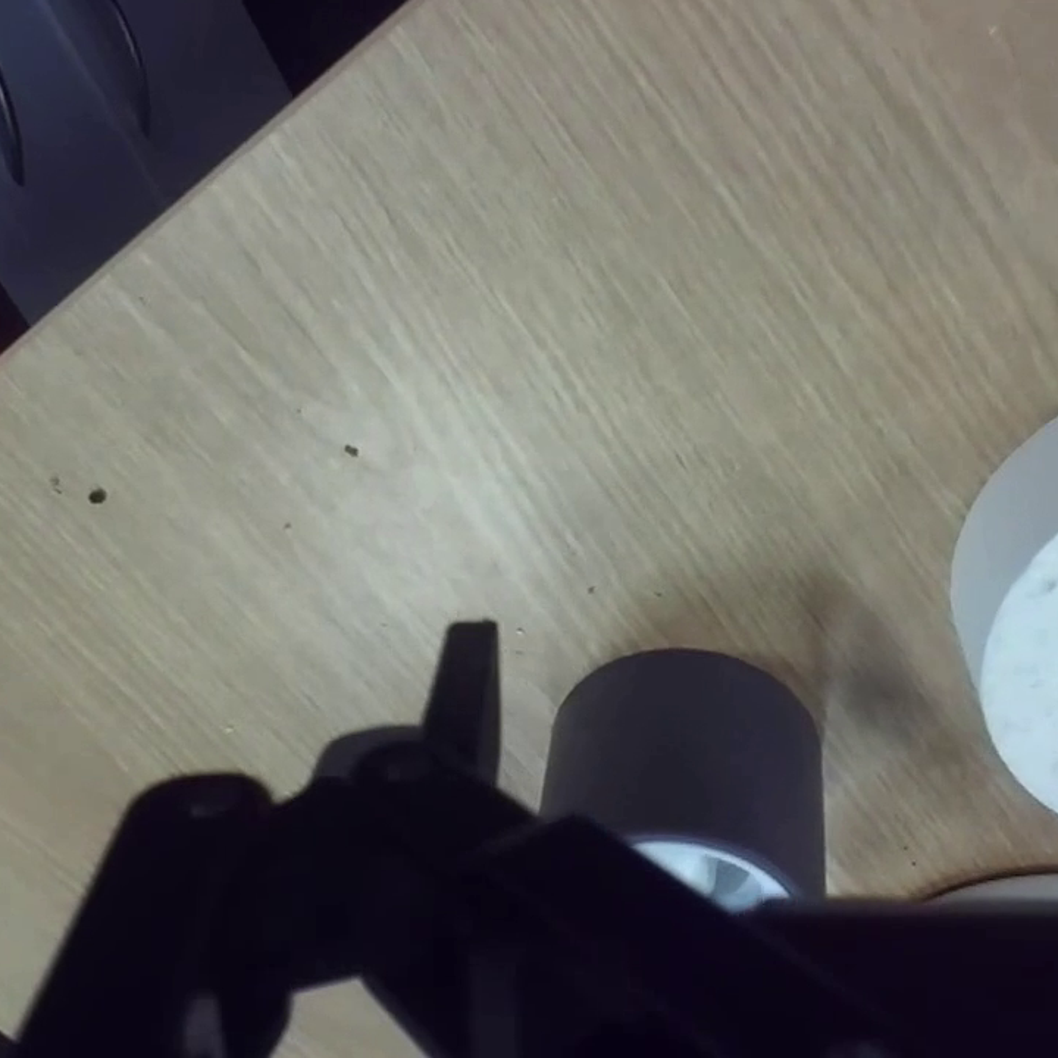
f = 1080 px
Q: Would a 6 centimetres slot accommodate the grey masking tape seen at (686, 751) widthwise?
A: no
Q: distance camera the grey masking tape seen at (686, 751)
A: 0.332 metres
